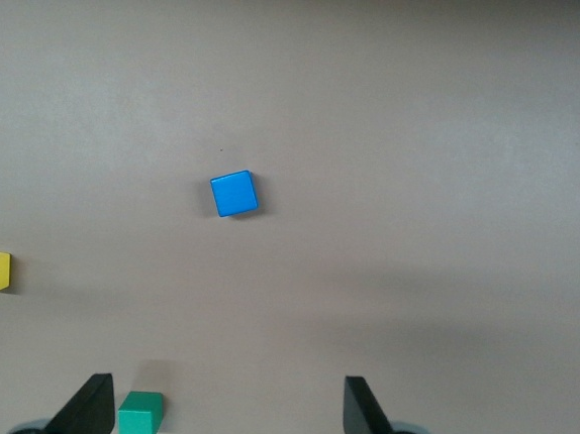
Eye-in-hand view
fingertips → the blue block at (x=234, y=196) (centimetres) ... 34.7
